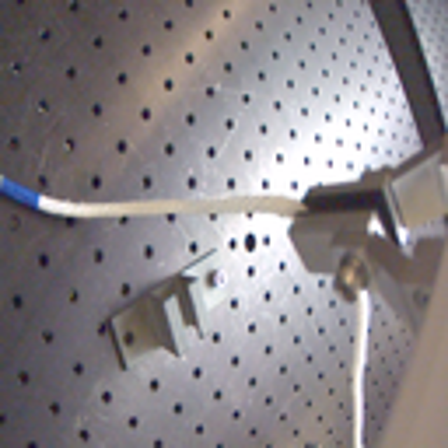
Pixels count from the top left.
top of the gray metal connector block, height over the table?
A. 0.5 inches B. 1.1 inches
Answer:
B
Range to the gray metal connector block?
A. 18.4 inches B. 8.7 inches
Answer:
B
